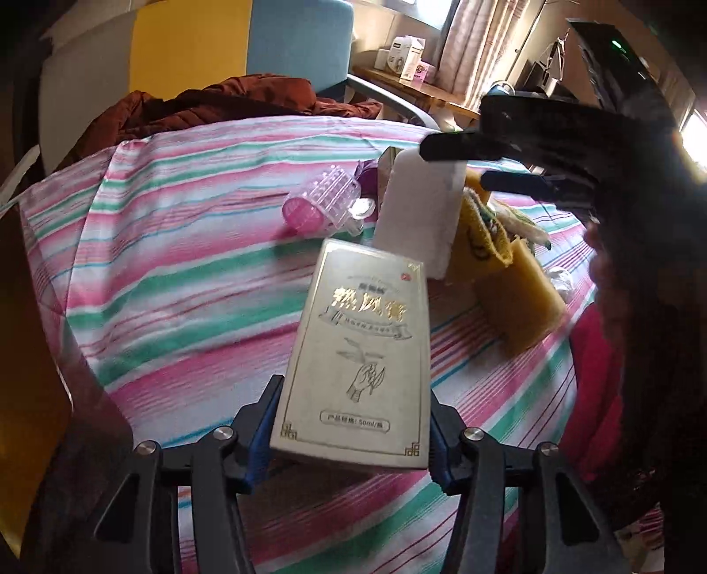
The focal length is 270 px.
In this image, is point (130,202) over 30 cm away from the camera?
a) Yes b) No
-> b
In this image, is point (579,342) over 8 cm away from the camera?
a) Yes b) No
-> a
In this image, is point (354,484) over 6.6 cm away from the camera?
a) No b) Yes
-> b
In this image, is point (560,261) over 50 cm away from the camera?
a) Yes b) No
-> b
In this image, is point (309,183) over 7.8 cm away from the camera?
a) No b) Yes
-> b
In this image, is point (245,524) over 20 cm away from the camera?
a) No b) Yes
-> a
